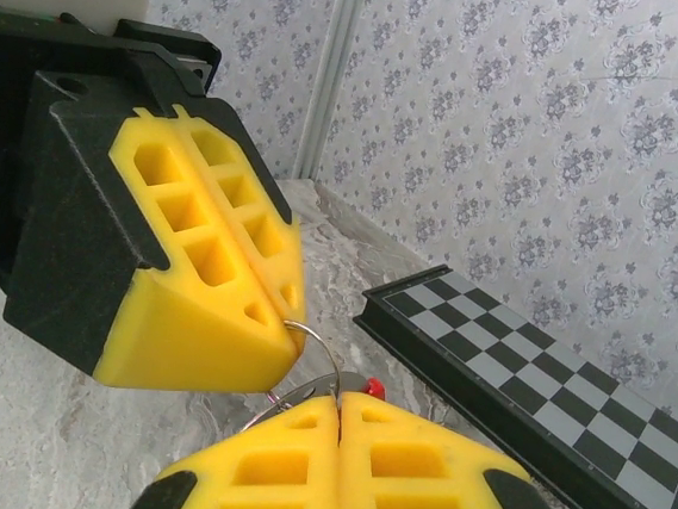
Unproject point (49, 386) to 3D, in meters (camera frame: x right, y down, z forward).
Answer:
(-0.236, 0.108, 0.376)

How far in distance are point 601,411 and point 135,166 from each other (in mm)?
529

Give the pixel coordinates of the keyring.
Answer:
[322, 341]

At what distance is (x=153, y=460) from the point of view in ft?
1.140

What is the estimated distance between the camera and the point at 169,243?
0.089m

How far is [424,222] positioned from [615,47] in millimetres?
360

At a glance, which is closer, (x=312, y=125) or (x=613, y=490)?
(x=613, y=490)

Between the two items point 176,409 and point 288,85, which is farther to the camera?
point 288,85

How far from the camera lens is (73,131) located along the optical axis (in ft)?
0.277

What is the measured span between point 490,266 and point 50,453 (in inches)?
23.23

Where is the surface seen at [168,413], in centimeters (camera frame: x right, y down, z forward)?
(-14.2, 13.2, 38.6)

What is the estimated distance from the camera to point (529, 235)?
65.7 cm

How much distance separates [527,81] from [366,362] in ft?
1.447

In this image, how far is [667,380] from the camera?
1.820 feet

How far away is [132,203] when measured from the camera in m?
0.087

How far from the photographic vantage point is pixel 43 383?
0.376m

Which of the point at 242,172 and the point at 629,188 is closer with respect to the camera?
the point at 242,172

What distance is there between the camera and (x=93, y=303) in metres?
0.092
